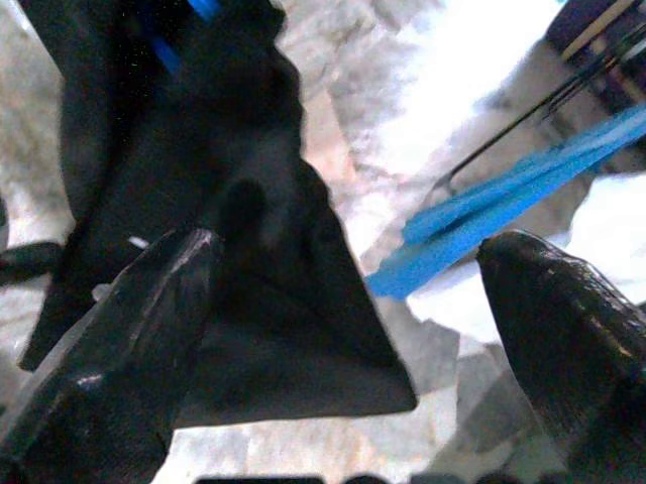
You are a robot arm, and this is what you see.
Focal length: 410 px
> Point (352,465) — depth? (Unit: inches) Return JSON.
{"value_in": 33.9}
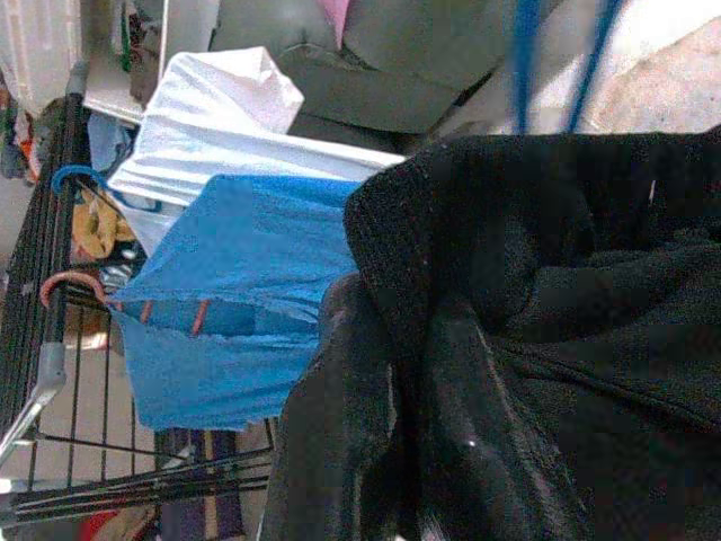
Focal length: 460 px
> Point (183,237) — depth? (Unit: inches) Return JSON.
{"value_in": 24.5}
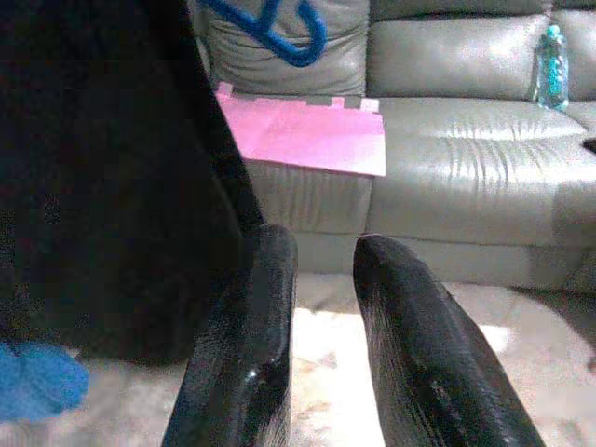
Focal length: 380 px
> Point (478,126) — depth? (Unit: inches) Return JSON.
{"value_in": 39.3}
